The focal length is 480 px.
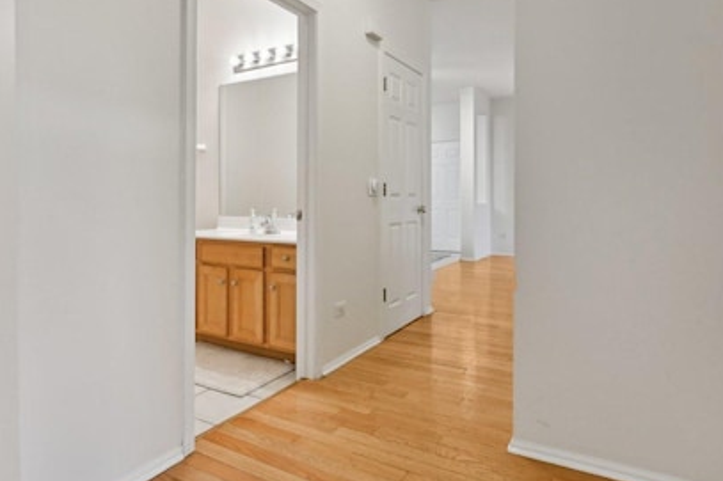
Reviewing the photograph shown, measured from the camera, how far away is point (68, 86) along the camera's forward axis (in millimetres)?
1368

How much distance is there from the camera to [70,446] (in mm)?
1461

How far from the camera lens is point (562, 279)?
195cm

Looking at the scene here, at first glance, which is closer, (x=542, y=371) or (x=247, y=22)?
(x=542, y=371)

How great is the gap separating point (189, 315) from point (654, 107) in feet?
6.08

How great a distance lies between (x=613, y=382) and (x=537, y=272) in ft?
1.48

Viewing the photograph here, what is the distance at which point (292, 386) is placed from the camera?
2.63m

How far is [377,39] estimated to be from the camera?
3.21 m

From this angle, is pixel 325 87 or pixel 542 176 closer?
pixel 542 176

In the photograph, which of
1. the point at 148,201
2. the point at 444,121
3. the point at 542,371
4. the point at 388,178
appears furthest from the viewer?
the point at 444,121

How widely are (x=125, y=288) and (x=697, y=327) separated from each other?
194 centimetres

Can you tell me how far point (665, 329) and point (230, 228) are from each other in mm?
2933

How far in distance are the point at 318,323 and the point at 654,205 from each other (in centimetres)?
166

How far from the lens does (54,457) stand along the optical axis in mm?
1416

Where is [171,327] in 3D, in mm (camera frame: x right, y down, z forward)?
(-730, 326, 1800)

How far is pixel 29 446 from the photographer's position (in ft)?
4.40

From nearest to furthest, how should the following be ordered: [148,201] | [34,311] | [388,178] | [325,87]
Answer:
[34,311] < [148,201] < [325,87] < [388,178]

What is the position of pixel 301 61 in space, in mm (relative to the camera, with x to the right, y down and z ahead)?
(-342, -995, 2559)

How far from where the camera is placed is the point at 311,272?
263cm

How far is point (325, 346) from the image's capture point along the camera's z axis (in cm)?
280

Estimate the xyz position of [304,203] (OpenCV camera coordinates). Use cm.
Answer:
(-32, -21, 260)

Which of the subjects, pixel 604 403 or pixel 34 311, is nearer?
pixel 34 311

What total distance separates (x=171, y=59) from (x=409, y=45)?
8.06ft
